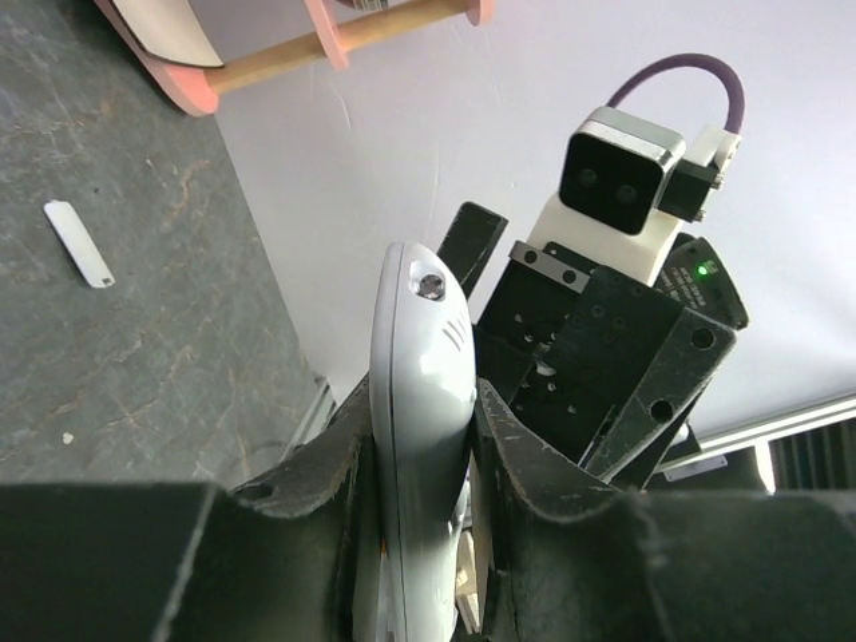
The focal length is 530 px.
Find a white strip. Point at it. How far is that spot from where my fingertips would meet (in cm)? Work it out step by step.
Where the fingertips would meet: at (427, 390), depth ≈ 14.9 cm
White strip: at (60, 213), depth ≈ 34.2 cm
Forward = object depth - fingertip depth = 34.2 - 14.9 = 19.3 cm
Right of the fingertips ≈ -24.5 cm
Down from the fingertips ≈ -9.1 cm
Straight-line distance = √(forward² + right² + down²) = √(19.3² + (-24.5)² + (-9.1)²) = 32.5 cm
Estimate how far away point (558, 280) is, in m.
0.236
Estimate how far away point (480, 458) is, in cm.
10.2
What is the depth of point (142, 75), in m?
0.519
